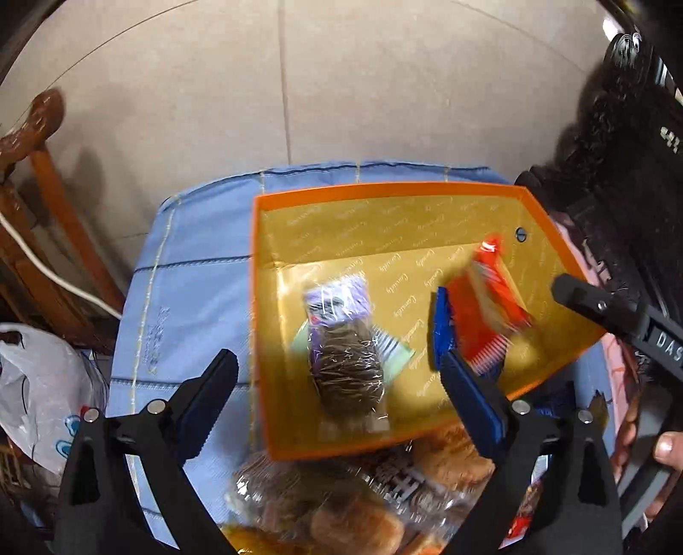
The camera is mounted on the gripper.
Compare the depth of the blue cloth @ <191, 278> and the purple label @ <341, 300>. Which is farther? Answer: blue cloth
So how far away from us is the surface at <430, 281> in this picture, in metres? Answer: 0.314
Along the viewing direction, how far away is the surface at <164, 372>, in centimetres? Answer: 23.9
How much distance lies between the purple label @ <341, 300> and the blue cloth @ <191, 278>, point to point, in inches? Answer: 7.8
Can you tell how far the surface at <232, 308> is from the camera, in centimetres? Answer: 28.4
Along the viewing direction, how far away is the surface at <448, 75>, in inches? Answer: 9.9
